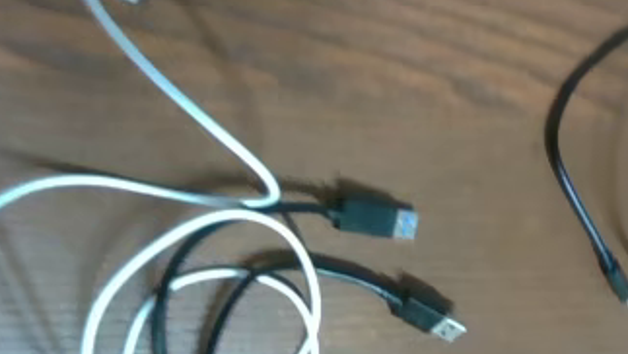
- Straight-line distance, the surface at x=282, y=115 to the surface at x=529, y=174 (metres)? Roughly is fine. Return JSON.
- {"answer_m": 0.13}
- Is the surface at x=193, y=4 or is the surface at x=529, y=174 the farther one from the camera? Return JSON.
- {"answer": "surface at x=529, y=174"}
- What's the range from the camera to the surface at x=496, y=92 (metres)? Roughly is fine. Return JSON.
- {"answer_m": 0.30}
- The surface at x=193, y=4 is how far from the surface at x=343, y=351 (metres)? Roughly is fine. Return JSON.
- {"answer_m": 0.15}
